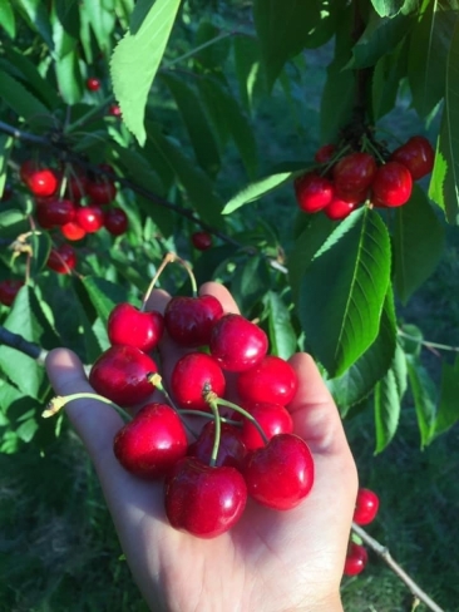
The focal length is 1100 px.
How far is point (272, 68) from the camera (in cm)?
40.8
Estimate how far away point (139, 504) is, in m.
0.39
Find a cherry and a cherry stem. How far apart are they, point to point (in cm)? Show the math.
Cherry: pixel (205, 498), depth ≈ 36.2 cm
Cherry stem: pixel (80, 396), depth ≈ 38.9 cm
Gap across the image ≈ 5.4 cm
Depth gap = 38.9 - 36.2 = 2.7 cm
Straight-line distance = sqrt(gap across the image^2 + depth gap^2) = sqrt(5.4^2 + 2.7^2) = 6.0 cm
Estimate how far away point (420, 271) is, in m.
0.43
